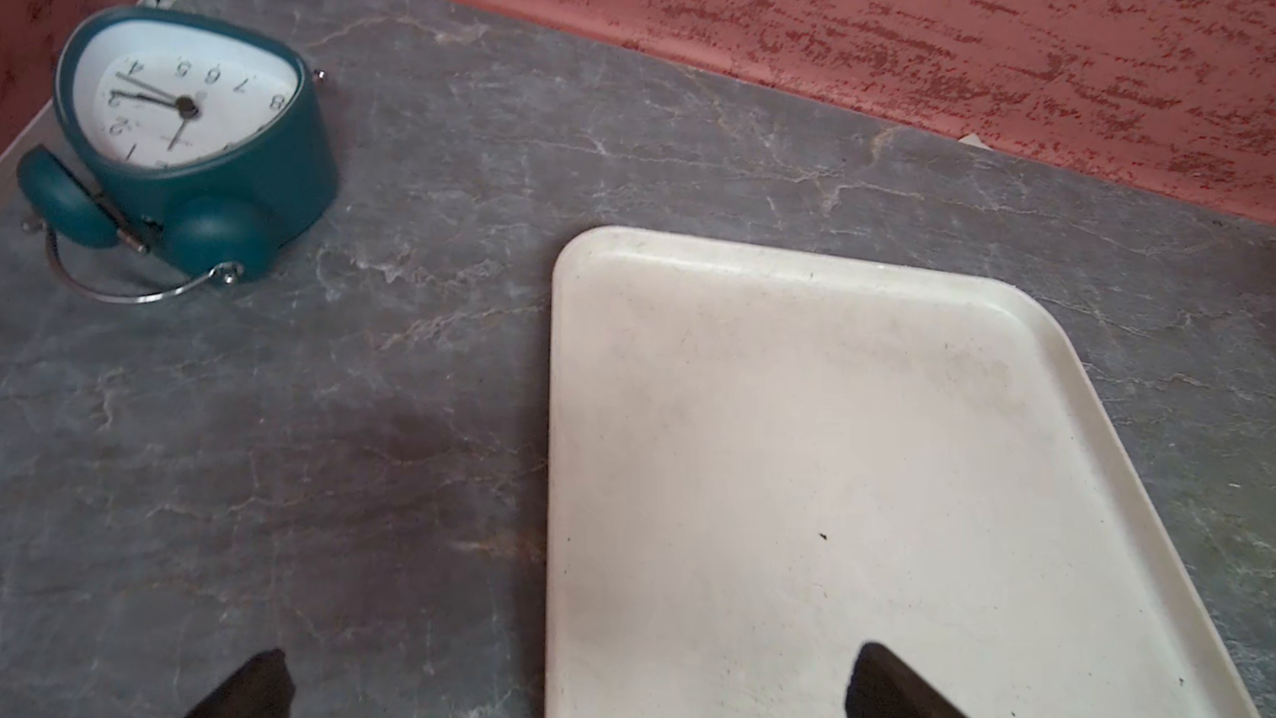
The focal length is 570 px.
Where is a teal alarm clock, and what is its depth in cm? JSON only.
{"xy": [184, 100], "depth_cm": 21.2}
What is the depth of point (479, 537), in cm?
20.6
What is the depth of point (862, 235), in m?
0.32
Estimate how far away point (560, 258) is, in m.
0.26
